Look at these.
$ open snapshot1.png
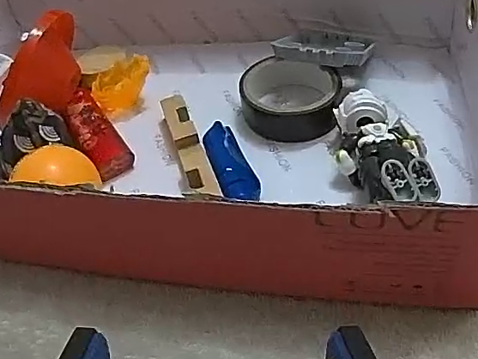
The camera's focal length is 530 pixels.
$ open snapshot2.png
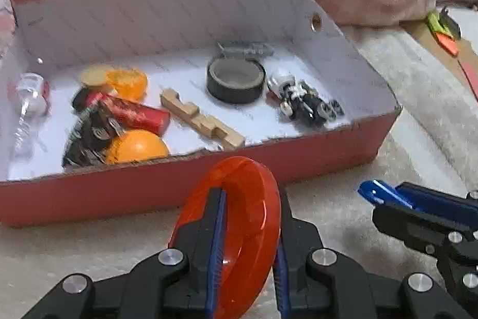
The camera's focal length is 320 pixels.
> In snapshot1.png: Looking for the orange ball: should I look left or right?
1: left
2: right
1
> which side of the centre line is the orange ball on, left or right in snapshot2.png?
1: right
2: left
2
